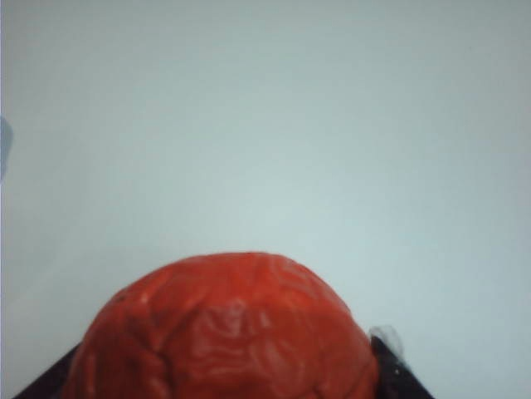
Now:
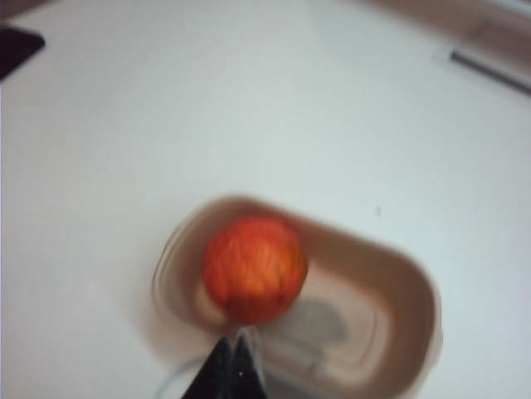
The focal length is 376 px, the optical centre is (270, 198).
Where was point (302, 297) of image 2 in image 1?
out of view
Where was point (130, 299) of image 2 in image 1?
out of view
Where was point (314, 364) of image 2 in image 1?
out of view
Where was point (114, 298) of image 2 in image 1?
out of view
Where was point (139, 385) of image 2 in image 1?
out of view
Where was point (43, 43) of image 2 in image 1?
out of view
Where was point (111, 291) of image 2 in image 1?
out of view
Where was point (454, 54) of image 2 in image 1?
out of view
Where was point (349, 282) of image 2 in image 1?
out of view
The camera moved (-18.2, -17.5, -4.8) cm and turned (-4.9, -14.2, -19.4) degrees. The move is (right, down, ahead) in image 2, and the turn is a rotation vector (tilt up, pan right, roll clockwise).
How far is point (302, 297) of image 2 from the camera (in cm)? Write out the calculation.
Same point in image 1: out of view, so can't triangulate
Estimated depth ≈ 29.7 cm
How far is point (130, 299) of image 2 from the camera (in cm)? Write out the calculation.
Same point in image 1: out of view, so can't triangulate
Estimated depth ≈ 30.9 cm
